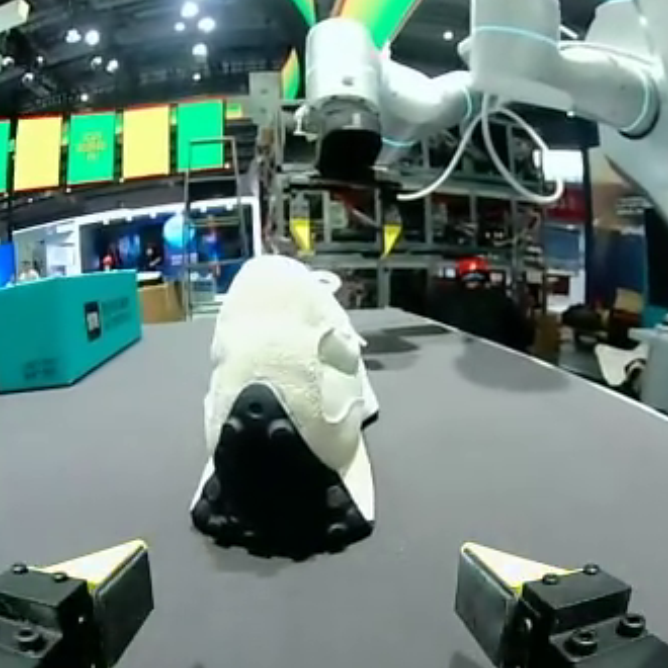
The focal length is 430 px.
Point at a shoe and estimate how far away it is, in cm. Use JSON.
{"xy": [286, 484], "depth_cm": 17.2}
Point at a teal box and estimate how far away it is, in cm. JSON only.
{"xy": [25, 337], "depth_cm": 45.2}
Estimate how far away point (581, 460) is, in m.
0.252
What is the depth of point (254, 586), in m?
0.165
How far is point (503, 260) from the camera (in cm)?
263.1
